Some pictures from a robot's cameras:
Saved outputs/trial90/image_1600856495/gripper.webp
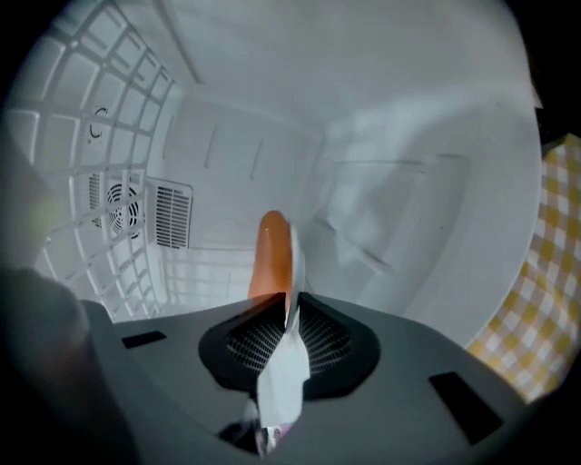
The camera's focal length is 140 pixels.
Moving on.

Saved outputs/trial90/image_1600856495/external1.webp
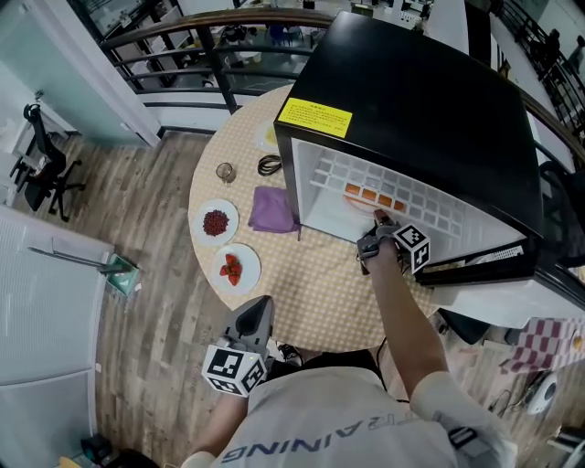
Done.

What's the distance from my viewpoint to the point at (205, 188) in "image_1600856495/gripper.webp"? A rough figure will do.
14 cm.

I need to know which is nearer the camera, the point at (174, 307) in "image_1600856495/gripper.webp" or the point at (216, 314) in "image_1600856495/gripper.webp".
The point at (216, 314) in "image_1600856495/gripper.webp".

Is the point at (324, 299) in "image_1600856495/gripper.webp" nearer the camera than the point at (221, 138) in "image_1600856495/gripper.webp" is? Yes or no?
Yes.

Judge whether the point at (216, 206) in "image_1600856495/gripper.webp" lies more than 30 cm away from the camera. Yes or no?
No.

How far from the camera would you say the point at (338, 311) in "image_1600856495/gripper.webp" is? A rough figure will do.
7 cm.

